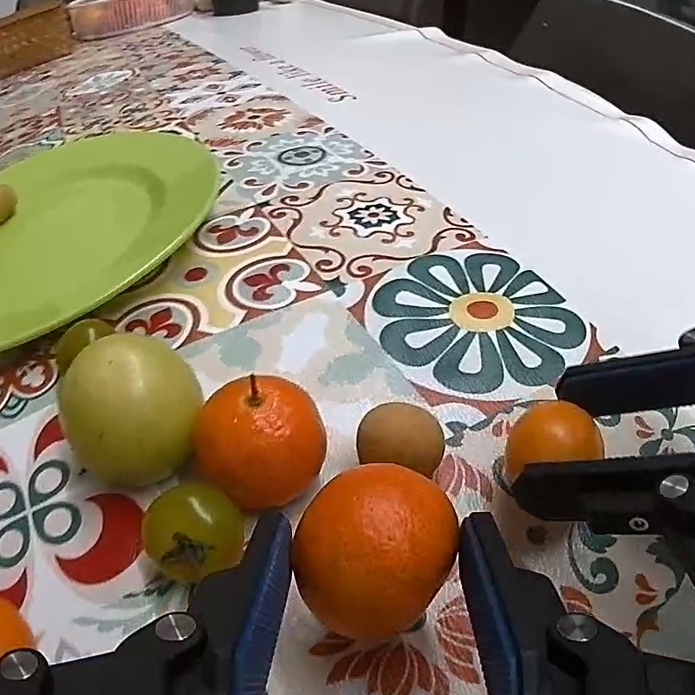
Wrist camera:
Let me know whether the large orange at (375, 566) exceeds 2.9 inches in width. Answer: no
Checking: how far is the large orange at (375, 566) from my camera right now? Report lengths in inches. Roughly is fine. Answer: 4 inches
